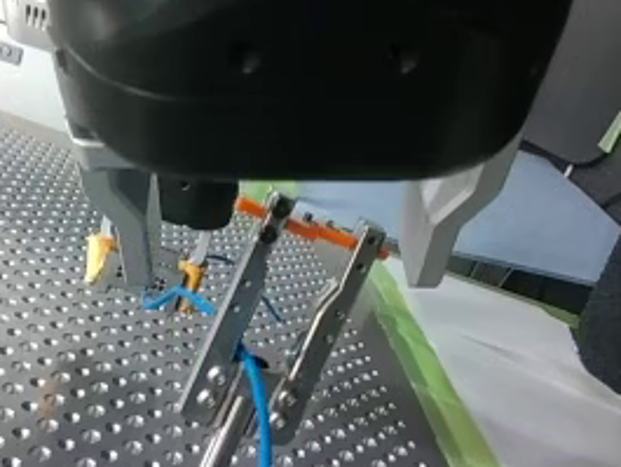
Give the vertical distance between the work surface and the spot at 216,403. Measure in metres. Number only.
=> 0.109
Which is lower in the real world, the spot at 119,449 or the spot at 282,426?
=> spot at 119,449
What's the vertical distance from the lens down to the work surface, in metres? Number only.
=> 0.203
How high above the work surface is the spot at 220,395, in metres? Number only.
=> 0.111
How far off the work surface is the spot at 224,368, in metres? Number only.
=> 0.119
